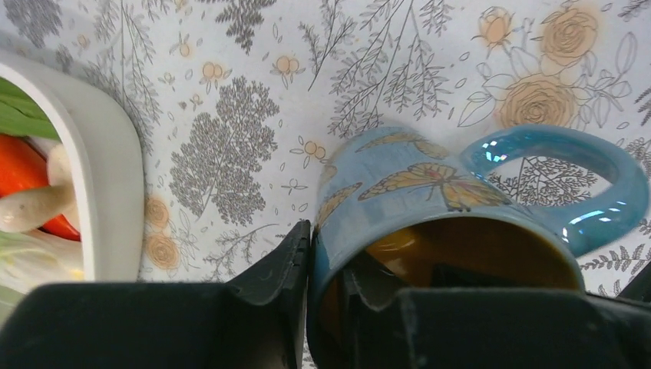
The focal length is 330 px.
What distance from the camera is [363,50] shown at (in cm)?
21.3

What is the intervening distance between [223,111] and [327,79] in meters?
0.086

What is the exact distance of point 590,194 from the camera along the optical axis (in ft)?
0.668

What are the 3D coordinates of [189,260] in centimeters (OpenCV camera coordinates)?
(-13.0, 6.9, 31.0)

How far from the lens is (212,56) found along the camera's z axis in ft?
0.791

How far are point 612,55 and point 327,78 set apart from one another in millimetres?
163

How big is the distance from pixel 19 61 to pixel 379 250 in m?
0.256

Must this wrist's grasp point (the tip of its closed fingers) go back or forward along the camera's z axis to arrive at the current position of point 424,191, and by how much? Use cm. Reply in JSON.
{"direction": "back", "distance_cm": 4.7}

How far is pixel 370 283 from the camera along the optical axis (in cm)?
8.1

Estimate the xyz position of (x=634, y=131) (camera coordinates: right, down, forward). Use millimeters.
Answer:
(177, -32, 188)

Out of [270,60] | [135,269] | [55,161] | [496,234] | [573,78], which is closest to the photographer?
[496,234]

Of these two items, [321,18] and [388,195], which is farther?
[321,18]

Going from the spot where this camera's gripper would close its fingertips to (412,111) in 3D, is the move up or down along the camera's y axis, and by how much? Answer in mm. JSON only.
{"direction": "up", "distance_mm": 69}

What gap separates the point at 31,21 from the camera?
0.274 meters

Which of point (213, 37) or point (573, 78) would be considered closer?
point (573, 78)

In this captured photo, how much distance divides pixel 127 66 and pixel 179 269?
185 mm

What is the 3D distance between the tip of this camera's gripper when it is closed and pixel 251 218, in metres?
0.141

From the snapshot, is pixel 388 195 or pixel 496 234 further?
pixel 496 234

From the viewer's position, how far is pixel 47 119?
0.811 ft

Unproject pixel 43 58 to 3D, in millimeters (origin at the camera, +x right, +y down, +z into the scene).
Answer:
(-245, -112, 282)

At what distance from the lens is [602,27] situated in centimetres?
17.7

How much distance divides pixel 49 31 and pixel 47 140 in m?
0.096

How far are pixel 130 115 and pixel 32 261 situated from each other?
0.141 meters

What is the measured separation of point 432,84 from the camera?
0.684ft

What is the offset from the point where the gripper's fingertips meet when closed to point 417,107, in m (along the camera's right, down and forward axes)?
(0.061, -0.071, 0.066)

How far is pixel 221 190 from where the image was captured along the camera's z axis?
0.902ft

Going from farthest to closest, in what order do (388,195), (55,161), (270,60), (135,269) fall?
1. (135,269)
2. (55,161)
3. (270,60)
4. (388,195)
